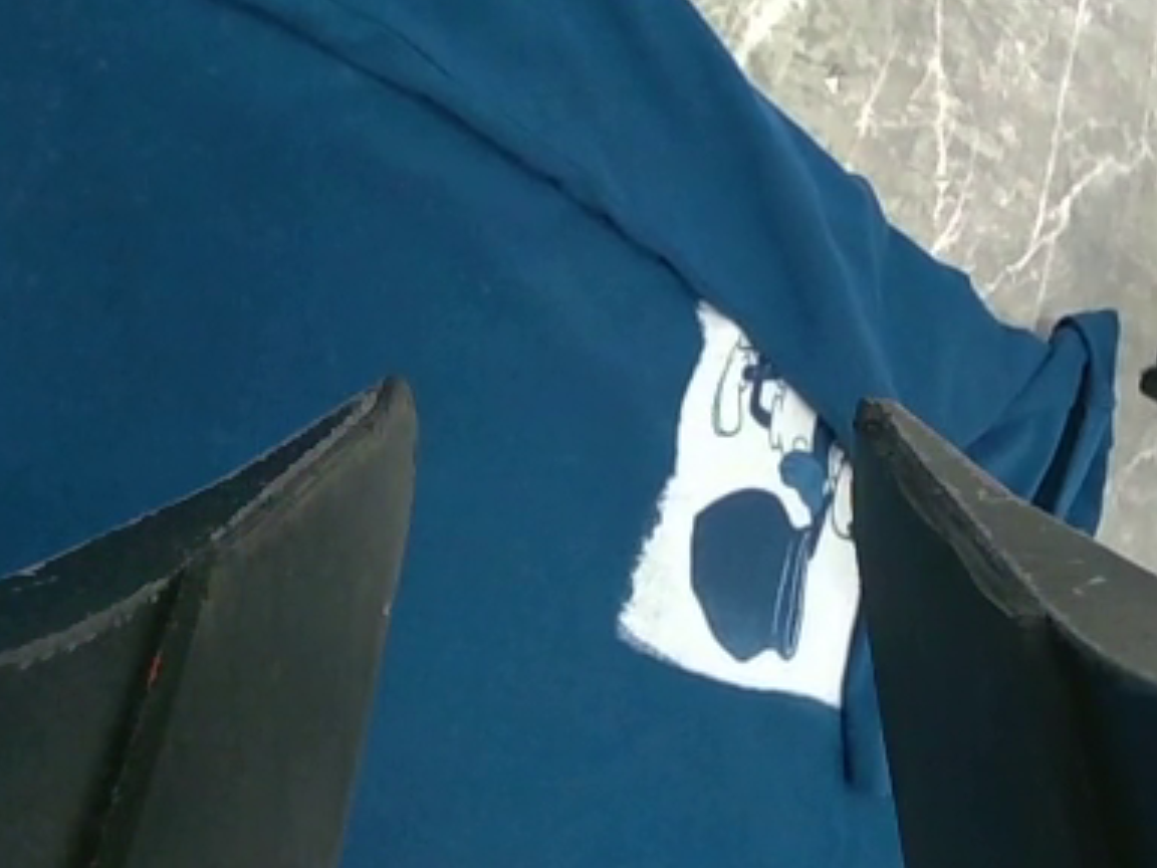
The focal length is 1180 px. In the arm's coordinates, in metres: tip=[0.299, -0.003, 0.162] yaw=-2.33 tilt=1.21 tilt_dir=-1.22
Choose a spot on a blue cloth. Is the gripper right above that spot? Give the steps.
Blue cloth: pixel (188, 82)
Going straight down, the gripper lands at: (114, 407)
Gap right in the image ~ 0.012 m
Gap up in the image ~ 0.072 m
Image right, in the arm's axes = (cos(yaw), sin(yaw)) = (cos(-2.33), sin(-2.33)) = (-0.688, -0.725)
Image up, in the arm's axes = (-sin(yaw), cos(yaw)) = (0.725, -0.688)
Move = gap right * image right + gap up * image up = 0.012 * (-0.688, -0.725) + 0.072 * (0.725, -0.688) = (0.044, -0.058) m
New position = tip + move = (0.299, -0.003) + (0.044, -0.058) = (0.343, -0.061) m
Distance to move = sqrt(0.044**2 + (-0.058)**2) = 0.073 m
Lined up (within 0.02 m)? 0.073 >= 0.02, so no
